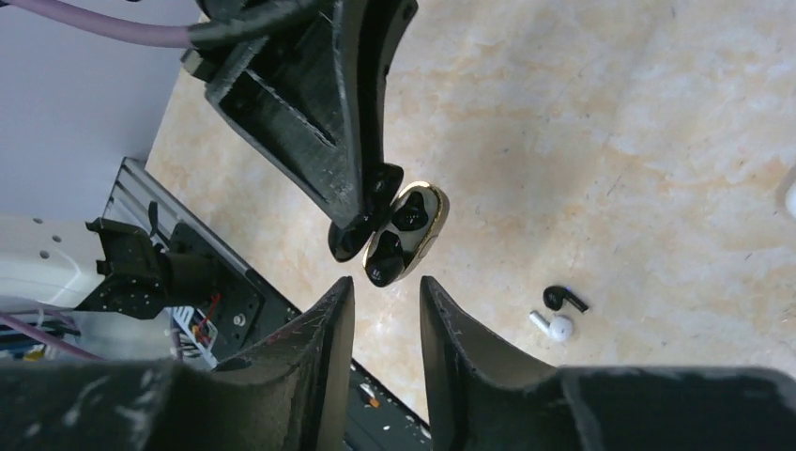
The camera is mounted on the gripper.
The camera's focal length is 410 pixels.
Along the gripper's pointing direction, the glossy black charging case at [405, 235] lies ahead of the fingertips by 4.0 cm.
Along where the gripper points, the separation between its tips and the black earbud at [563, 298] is 6.9 cm.
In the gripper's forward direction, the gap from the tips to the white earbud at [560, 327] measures 5.0 cm.
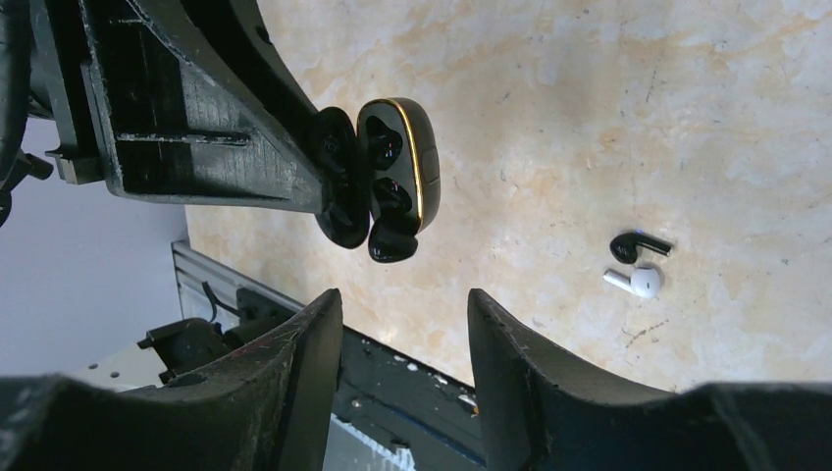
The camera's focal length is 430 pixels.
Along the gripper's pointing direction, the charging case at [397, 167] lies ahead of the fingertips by 4.0 cm.
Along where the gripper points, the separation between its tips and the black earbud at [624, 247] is 7.1 cm.
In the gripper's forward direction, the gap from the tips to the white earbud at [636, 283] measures 5.6 cm.
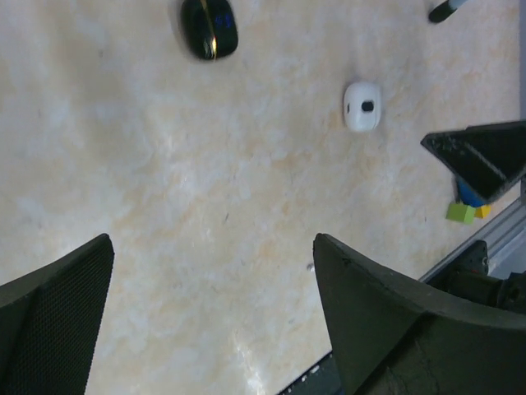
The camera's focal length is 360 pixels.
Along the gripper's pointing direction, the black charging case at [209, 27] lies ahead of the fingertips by 20.1 cm.
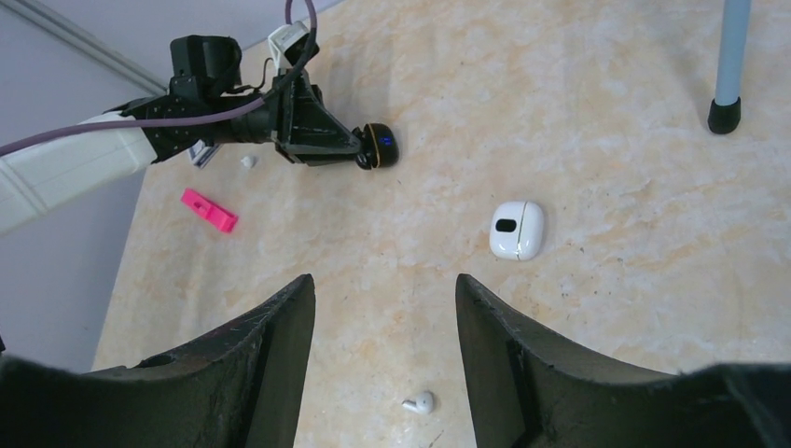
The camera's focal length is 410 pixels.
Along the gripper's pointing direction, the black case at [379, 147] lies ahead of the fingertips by 28.0 cm.
